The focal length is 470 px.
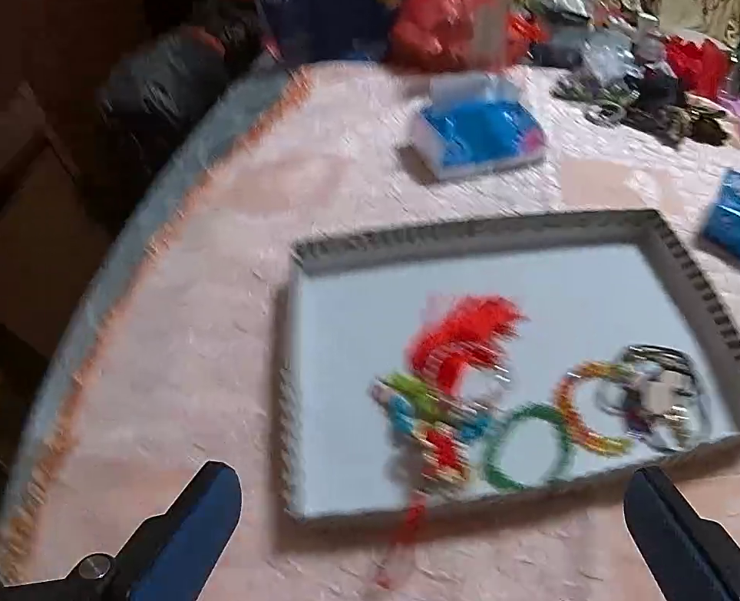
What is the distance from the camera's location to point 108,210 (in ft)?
2.758

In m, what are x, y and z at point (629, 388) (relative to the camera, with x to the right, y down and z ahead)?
(0.182, 0.059, 0.293)

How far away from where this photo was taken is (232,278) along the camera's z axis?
16.53 inches

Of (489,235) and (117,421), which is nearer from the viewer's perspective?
(117,421)

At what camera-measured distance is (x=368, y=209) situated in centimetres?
46.4

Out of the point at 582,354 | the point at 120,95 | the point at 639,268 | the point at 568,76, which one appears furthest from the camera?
the point at 120,95

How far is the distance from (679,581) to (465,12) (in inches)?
27.89

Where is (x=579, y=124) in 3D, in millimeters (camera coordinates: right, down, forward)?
(273, -244, 563)

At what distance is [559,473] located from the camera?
0.873 ft

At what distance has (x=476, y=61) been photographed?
64.3 cm

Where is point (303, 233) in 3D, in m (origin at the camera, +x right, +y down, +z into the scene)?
(-0.064, -0.064, 0.450)

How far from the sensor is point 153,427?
0.325 metres

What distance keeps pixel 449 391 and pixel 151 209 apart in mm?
424

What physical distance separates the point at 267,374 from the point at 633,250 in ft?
1.107

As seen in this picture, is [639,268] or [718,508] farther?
[639,268]

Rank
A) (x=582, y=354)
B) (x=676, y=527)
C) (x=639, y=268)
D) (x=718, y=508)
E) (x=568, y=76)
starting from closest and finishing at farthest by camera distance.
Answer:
(x=676, y=527)
(x=718, y=508)
(x=582, y=354)
(x=639, y=268)
(x=568, y=76)

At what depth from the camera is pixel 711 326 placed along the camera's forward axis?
1.000 feet

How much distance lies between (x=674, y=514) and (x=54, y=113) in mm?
994

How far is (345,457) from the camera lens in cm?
29.4

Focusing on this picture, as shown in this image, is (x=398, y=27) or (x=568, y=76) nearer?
(x=568, y=76)

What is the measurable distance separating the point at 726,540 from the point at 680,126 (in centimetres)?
64.6

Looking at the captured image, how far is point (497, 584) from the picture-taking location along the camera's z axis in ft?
0.747

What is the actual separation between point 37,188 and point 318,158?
0.545 meters
